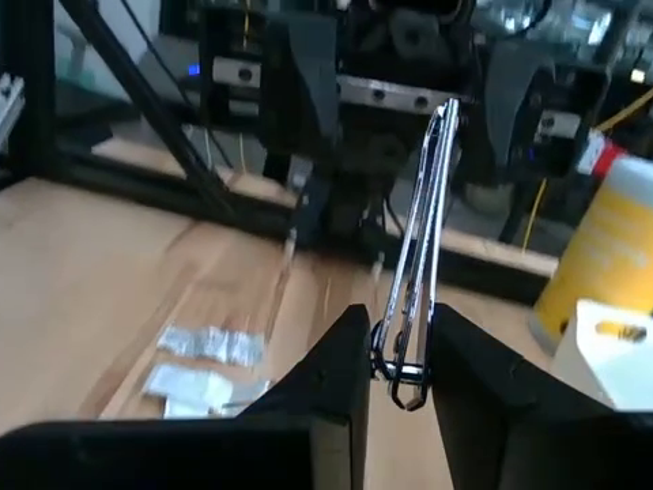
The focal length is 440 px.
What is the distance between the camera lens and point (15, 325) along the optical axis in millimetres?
337

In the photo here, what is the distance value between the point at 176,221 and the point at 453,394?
49.6 cm

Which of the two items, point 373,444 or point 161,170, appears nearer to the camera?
point 373,444

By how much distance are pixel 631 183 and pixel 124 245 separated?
50.6 centimetres

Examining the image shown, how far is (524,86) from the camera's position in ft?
0.58

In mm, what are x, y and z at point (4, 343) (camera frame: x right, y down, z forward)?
(-221, 68, 320)

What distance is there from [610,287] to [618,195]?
9.3 cm

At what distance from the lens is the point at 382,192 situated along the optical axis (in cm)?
52.4

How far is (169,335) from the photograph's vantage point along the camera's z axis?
1.192ft

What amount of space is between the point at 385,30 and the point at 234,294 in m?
0.30

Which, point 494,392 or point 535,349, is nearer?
point 494,392

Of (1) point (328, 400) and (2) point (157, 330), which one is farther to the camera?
(2) point (157, 330)

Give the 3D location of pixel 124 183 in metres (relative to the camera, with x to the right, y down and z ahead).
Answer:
(-0.240, -0.074, 0.546)

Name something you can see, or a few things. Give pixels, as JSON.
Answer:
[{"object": "clear sachet", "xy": [191, 387]}]

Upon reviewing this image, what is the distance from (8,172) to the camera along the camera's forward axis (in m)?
0.52

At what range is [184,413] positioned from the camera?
0.30 meters

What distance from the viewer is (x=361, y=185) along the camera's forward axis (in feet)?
1.67

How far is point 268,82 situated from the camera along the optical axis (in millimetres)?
191
